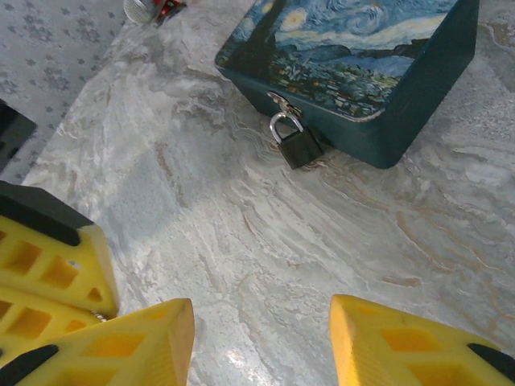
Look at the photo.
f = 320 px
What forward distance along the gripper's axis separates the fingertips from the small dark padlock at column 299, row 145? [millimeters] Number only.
191
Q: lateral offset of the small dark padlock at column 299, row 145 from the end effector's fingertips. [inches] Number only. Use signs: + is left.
-1.3
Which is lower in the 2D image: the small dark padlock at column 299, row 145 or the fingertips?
the fingertips
